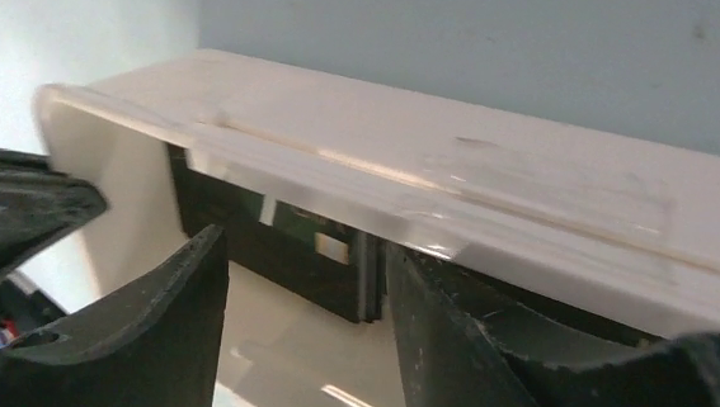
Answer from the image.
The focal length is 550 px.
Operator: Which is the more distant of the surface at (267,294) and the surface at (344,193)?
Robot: the surface at (267,294)
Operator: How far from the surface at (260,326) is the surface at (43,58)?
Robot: 17.0 centimetres
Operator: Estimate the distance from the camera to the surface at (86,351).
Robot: 6.3 centimetres
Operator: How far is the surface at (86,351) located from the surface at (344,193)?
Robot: 6.2 centimetres
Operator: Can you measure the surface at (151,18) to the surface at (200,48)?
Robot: 2.5 centimetres
